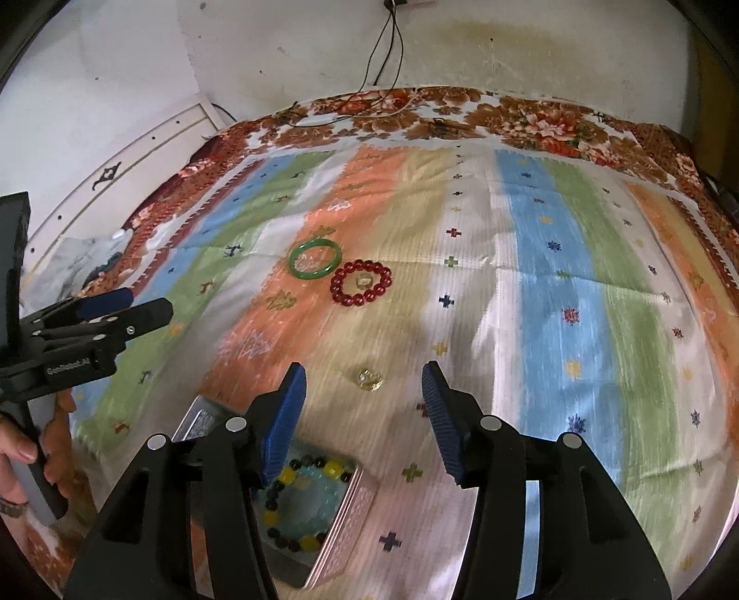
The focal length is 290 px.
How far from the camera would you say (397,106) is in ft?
2.46

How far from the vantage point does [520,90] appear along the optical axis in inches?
25.61

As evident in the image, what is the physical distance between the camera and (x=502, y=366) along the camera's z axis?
0.758 feet

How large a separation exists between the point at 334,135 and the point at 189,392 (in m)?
0.77

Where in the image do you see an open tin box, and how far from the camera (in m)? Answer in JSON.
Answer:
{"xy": [347, 526], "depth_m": 0.128}

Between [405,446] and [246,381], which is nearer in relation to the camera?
[405,446]

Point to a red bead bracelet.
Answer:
(361, 283)

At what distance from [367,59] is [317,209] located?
2.447ft

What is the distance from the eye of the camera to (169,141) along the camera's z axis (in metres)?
0.80

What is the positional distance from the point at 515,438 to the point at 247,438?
7.7cm

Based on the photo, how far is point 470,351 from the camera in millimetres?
247

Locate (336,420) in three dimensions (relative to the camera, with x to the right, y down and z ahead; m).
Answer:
(-0.027, 0.101, 0.226)

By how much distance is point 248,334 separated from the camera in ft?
0.99

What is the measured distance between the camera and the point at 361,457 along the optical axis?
0.20 meters

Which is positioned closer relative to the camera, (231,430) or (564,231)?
(231,430)

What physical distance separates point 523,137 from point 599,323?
0.57 m

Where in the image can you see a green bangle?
(315, 260)

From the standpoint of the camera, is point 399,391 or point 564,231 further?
point 564,231

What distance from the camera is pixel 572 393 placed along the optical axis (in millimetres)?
200

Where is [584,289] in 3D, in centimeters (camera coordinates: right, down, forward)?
(25.3, -1.6, 26.3)

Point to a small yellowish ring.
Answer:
(366, 379)
